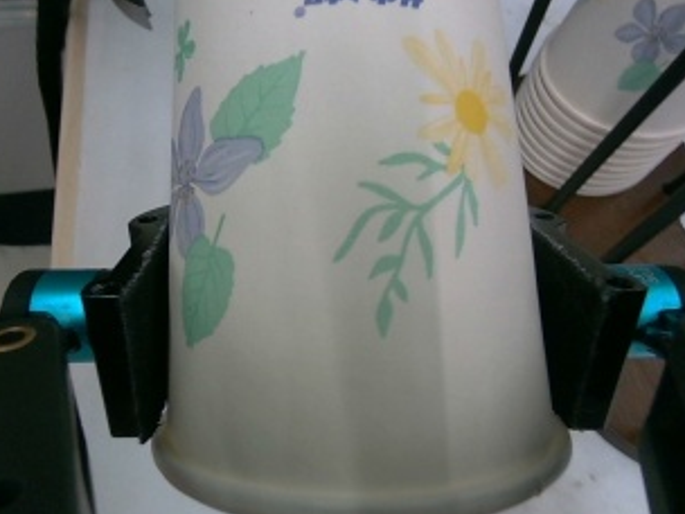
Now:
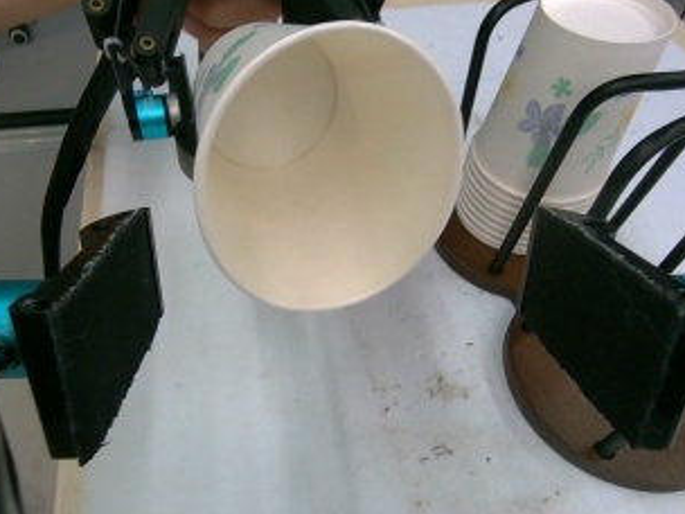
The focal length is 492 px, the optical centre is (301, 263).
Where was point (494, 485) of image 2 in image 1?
hidden
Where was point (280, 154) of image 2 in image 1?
hidden
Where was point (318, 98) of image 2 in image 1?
out of view
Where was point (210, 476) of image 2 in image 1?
hidden
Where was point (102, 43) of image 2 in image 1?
out of view
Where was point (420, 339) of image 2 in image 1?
hidden
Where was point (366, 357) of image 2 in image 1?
hidden
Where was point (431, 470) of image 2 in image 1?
hidden
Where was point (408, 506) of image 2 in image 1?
hidden
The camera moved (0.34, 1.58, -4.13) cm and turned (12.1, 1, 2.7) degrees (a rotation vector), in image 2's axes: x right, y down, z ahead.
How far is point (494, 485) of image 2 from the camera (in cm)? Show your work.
Same point in image 1: hidden, so can't triangulate
Depth ≈ 21.5 cm
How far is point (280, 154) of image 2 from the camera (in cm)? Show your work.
Same point in image 1: hidden, so can't triangulate
Depth ≈ 18.6 cm
